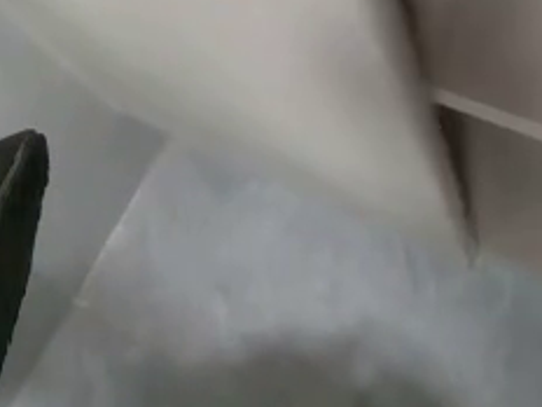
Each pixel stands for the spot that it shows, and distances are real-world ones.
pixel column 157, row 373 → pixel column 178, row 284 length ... 10 centimetres
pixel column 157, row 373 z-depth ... 83 centimetres
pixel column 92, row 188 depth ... 84 centimetres
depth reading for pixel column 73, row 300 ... 88 centimetres
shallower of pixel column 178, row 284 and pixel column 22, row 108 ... pixel column 22, row 108
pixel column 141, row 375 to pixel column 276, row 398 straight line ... 16 centimetres
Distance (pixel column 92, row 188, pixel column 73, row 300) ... 14 centimetres
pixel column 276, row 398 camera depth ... 78 centimetres
